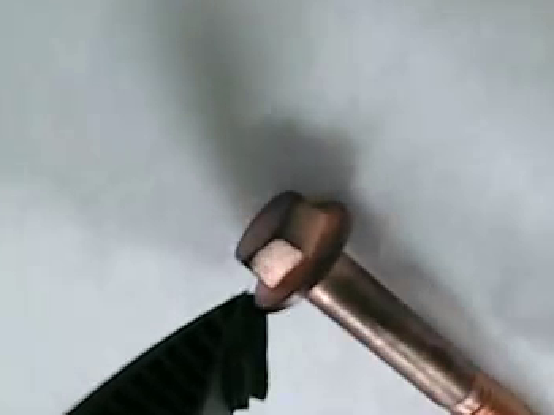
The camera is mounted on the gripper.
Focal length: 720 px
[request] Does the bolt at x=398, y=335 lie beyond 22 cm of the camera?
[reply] No.
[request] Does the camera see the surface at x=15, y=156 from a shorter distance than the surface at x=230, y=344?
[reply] No.
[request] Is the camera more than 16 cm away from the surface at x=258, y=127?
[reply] No.
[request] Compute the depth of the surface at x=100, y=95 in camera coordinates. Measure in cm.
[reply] 12.9 cm.
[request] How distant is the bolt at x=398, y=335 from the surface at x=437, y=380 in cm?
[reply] 1.3 cm.
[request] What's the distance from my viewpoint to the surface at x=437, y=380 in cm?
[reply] 13.5 cm.
